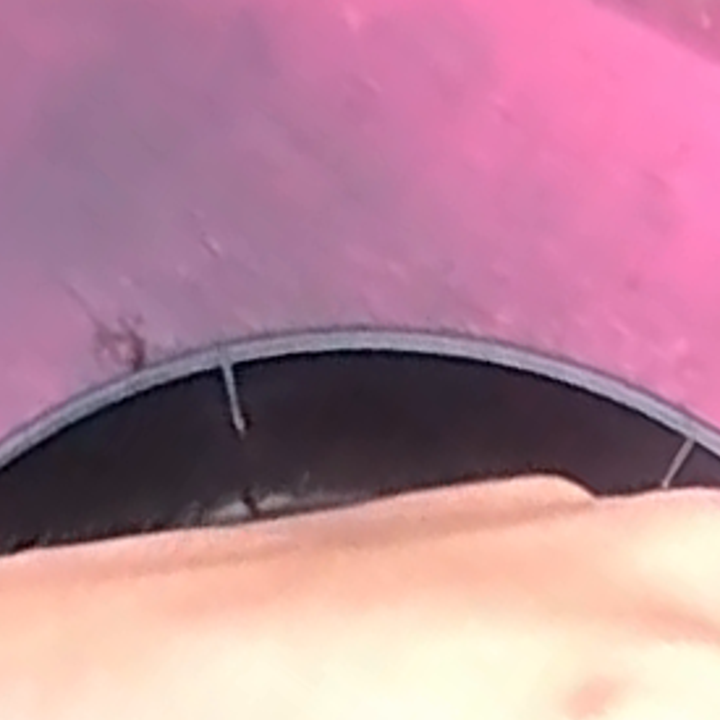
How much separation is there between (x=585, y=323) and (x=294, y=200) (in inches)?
1.87

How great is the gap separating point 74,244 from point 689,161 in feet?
0.307

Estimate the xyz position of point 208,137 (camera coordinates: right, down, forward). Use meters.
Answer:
(-0.023, -0.034, 0.259)

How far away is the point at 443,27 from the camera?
266 millimetres

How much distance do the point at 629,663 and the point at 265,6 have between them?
17.4 centimetres

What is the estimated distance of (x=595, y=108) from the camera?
0.262m

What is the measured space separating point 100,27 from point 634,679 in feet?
0.585

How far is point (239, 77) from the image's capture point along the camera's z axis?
0.860 ft

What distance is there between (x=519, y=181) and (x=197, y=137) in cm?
4.9

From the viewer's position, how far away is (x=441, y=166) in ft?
0.850

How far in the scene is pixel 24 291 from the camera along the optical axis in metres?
0.252

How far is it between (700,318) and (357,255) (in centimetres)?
5.1

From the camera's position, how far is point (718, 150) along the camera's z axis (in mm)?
260

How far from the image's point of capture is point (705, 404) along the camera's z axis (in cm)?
24.6

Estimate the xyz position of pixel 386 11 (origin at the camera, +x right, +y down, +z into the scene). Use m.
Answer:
(0.004, -0.054, 0.267)

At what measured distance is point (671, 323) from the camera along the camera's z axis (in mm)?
251

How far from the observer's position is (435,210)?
257mm

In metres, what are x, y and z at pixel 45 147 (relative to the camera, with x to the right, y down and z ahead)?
(-0.048, -0.032, 0.258)
